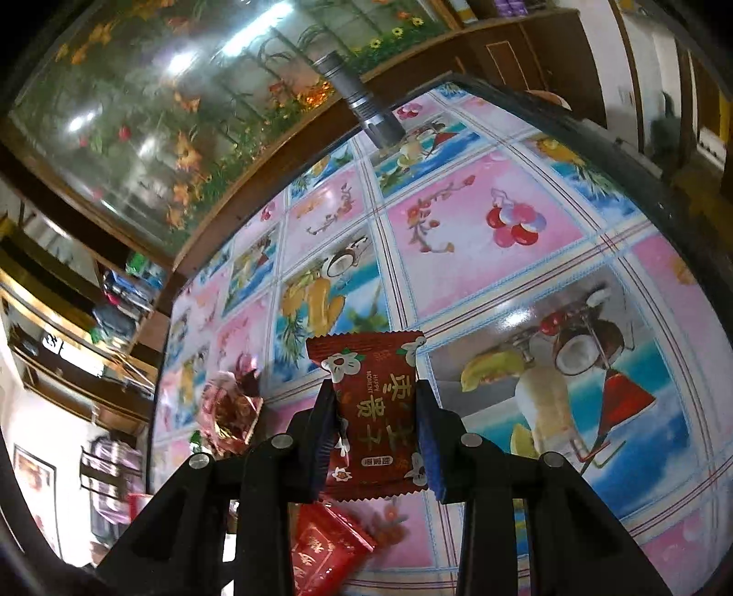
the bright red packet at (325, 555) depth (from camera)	12 cm
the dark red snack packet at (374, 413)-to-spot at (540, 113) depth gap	7 cm
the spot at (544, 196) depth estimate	16 cm
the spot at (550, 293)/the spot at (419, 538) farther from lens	the spot at (550, 293)
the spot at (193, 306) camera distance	50 cm
